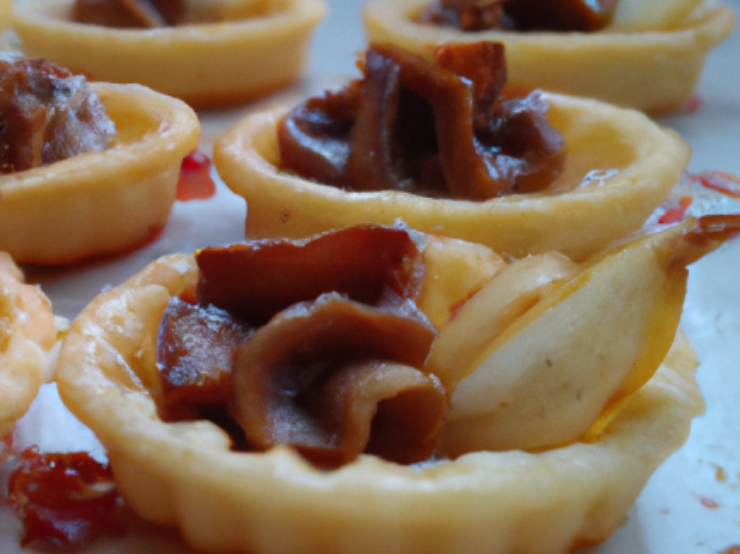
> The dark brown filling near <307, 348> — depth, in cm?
Approximately 15.8 cm.
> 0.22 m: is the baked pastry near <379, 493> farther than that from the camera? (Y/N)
N.
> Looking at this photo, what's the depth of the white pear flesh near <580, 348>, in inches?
Approximately 6.0 in.
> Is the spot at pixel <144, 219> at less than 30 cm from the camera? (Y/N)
Y.
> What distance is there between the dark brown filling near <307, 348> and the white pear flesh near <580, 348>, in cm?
Approximately 2.5 cm.
